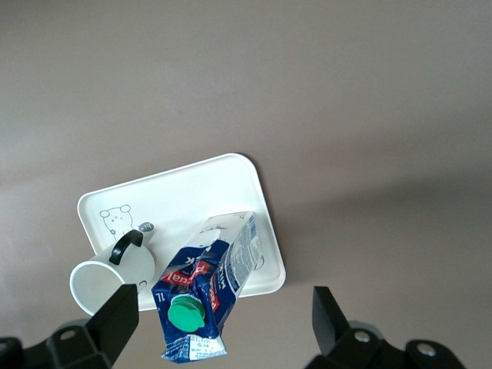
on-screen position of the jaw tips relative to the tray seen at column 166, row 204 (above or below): below
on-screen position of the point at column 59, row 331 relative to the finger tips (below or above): below
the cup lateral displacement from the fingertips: 160 millimetres left
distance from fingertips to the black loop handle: 310 millimetres
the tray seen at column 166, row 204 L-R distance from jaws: 111 millimetres left
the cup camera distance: 425 millimetres
